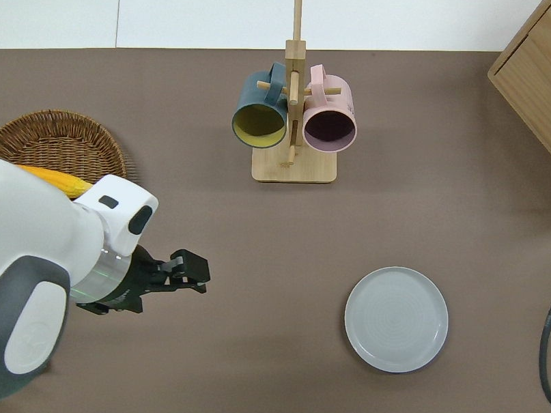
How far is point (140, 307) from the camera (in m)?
0.637
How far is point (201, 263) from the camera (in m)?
0.584
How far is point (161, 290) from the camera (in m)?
0.561
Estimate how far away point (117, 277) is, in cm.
46.0
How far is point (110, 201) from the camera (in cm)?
46.5
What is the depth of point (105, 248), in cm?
43.4
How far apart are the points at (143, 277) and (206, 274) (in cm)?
8.6
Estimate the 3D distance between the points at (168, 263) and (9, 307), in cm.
21.7
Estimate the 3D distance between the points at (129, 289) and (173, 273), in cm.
8.5
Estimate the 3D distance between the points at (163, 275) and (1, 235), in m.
0.219
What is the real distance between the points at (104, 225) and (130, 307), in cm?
20.4
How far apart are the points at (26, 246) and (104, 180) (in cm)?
14.4
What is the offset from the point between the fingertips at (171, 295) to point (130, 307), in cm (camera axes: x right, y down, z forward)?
-4.4, 1.1, -2.6
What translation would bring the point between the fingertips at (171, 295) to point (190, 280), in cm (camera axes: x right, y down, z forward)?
4.1, -2.7, -5.5
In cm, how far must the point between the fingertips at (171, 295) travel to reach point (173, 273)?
7.5
